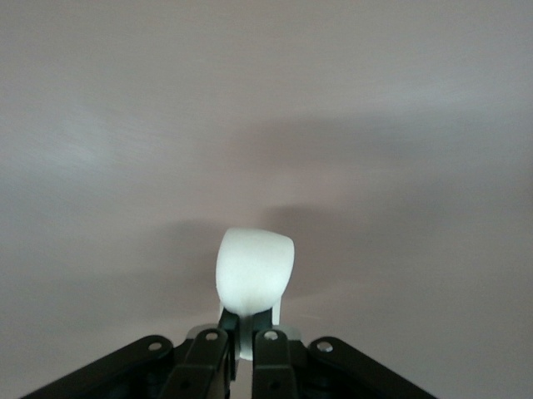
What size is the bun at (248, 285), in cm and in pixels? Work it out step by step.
Actual span ≈ 4.1 cm
Edge pixels: (241, 316), (263, 230)
Span in pixels = √((263 − 241)² + (316 − 230)²) = 89 px
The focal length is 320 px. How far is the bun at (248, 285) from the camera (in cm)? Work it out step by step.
Distance = focal length × actual span ÷ span in pixels = 320 × 4.1 ÷ 89 = 14.7 cm
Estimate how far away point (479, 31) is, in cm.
21.1
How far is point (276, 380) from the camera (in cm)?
8.7
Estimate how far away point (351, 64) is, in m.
0.207
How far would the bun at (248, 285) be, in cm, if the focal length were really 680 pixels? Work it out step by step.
Distance = focal length × actual span ÷ span in pixels = 680 × 4.1 ÷ 89 = 31.3 cm
